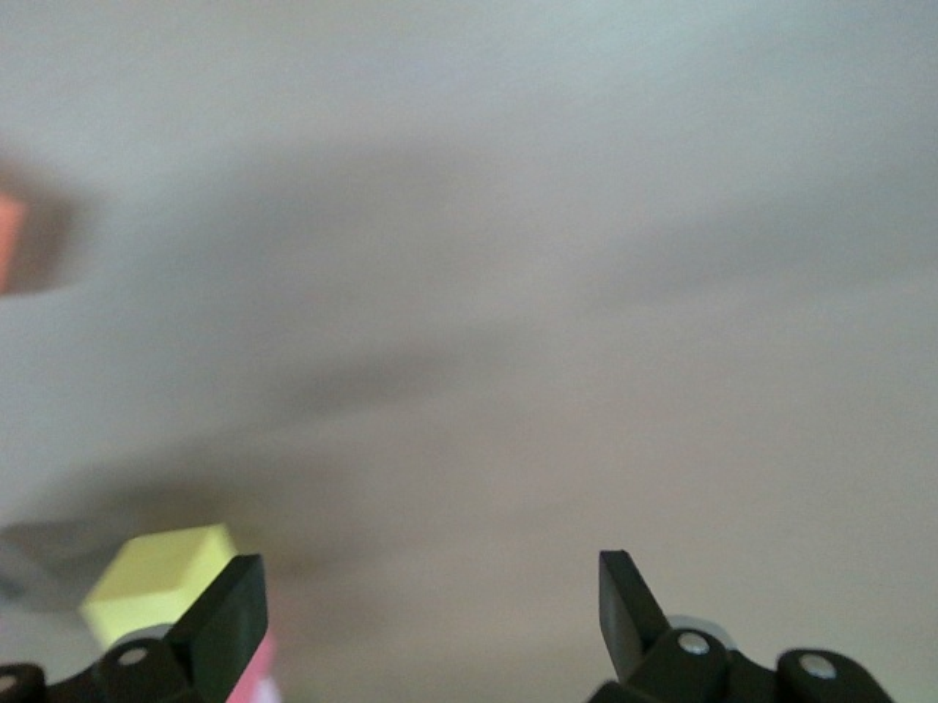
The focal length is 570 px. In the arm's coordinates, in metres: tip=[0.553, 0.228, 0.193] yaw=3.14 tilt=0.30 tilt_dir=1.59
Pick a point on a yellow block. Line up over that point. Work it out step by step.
Yellow block: pixel (154, 580)
Spot straight below the gripper: (448, 321)
Offset right in the image ~ -0.193 m
Offset up in the image ~ -0.157 m
Image right, in the arm's axes = (cos(yaw), sin(yaw)) = (cos(3.14), sin(3.14)) = (-1.000, 0.002)
Image up, in the arm's axes = (-sin(yaw), cos(yaw)) = (-0.002, -1.000)
Move = offset right * image right + offset up * image up = -0.193 * (-1.000, 0.002) + (-0.157) * (-0.002, -1.000) = (0.193, 0.157) m
Goal = tip + move = (0.553, 0.228) + (0.193, 0.157) = (0.746, 0.385) m
Distance to move = sqrt(0.193**2 + 0.157**2) = 0.249 m
Lined up to begin with (within 0.02 m)? 0.249 >= 0.02, so no
